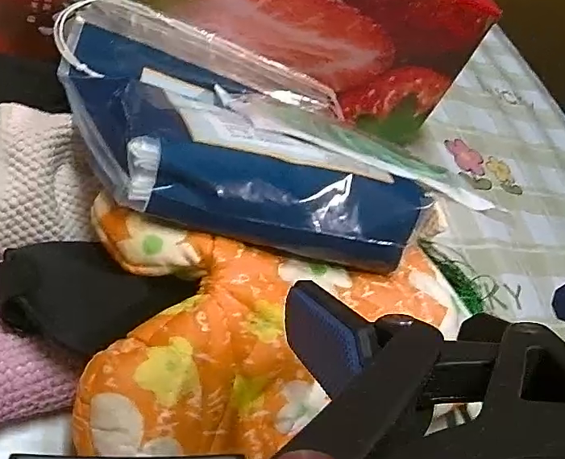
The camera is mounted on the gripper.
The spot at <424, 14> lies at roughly 344 mm from the camera.
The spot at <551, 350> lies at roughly 96 mm from the camera.
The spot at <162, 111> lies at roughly 225 mm from the camera.
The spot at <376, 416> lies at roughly 78 mm from the camera.
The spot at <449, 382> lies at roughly 100 mm from the camera.
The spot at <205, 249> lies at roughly 216 mm from the camera.
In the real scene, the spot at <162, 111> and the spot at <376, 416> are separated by 173 mm, point to point.
